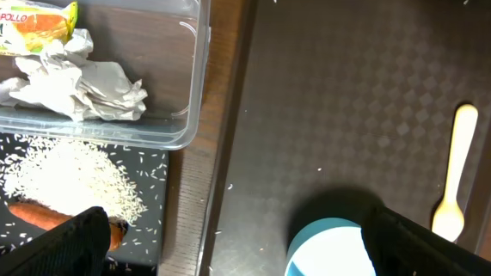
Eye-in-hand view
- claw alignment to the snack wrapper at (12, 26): 221 mm left, 36 mm up
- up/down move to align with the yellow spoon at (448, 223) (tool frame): 165 mm down
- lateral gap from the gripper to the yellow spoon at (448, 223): 239 mm right
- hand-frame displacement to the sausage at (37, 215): 218 mm left, 157 mm down, 159 mm forward
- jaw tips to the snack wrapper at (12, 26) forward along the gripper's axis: 220 mm
